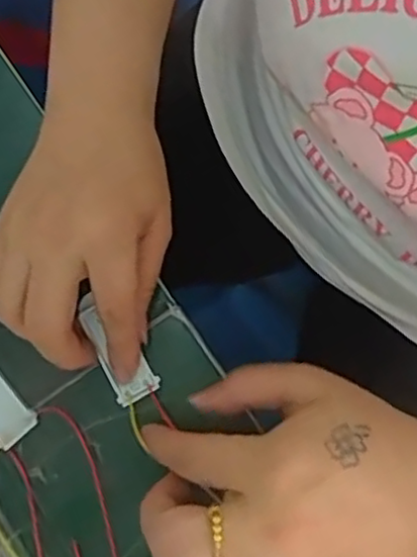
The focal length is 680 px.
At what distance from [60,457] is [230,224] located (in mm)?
477

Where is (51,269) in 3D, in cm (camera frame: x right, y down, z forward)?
(-6.9, -0.5, 30.1)

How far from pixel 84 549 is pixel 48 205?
0.164 meters

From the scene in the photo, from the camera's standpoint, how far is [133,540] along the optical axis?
0.333 m

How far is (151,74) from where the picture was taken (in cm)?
35.4

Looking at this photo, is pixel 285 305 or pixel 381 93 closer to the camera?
pixel 381 93

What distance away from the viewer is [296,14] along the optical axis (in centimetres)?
26.6

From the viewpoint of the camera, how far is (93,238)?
29.9cm

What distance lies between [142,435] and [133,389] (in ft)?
0.081

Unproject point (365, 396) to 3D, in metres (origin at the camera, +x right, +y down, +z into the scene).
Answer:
(0.067, 0.050, 0.297)

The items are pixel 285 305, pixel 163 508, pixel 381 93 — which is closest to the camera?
pixel 381 93

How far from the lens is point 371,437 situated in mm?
284

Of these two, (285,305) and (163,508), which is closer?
(163,508)

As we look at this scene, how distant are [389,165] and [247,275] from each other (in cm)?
50.0

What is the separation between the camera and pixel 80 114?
0.345 metres

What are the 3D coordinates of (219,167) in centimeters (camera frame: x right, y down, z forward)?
(1.3, -13.2, 78.8)

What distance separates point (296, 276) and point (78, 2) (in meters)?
0.492

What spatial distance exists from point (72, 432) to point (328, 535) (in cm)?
13.3

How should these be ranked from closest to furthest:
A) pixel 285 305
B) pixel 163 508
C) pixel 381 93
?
pixel 381 93 → pixel 163 508 → pixel 285 305

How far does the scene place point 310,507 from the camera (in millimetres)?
271

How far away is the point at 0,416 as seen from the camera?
1.113 feet

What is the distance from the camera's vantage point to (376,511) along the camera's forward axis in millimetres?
278
